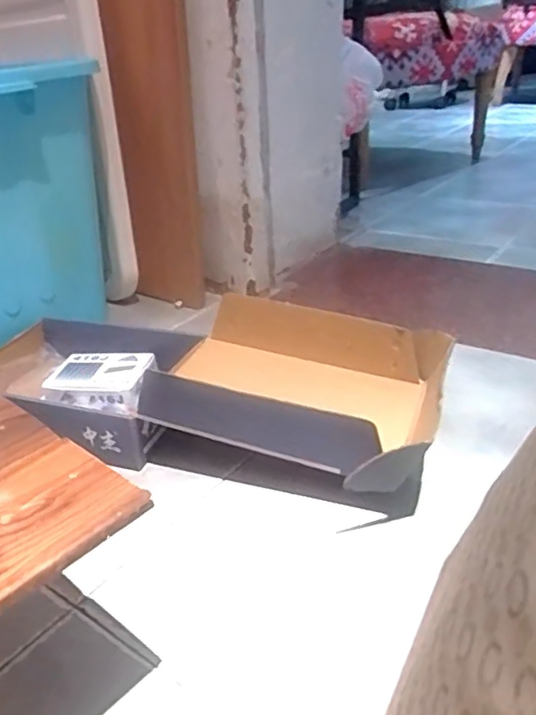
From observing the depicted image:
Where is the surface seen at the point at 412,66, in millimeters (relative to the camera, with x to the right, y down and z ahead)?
(343, -699, 1554)

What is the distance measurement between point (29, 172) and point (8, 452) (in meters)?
0.52

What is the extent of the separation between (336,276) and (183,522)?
24.78 inches

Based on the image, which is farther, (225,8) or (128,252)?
(128,252)

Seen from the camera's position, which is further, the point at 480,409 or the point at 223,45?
the point at 223,45

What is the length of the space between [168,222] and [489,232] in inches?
26.21

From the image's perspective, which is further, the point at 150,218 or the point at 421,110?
the point at 421,110

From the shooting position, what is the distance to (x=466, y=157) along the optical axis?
6.433 ft

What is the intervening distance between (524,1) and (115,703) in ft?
8.82

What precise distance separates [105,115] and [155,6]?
0.537 ft

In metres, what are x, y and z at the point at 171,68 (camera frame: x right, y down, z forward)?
(-0.142, -0.420, 0.909)

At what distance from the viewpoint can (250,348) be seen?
73.9cm

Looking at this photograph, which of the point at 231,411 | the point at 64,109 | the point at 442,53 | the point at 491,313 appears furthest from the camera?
the point at 442,53

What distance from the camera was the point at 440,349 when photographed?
657 mm

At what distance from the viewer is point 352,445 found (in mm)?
525

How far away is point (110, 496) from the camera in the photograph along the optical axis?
32.7cm

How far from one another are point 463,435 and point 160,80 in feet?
2.19

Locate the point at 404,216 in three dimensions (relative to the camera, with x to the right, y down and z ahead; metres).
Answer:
(0.299, -0.313, 1.415)

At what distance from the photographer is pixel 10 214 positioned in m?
0.77

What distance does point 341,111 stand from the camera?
116.2 centimetres

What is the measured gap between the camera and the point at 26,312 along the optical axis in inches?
32.19

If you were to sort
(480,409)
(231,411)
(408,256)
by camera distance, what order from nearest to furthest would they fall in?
(231,411), (480,409), (408,256)

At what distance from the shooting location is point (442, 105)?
268.6 cm
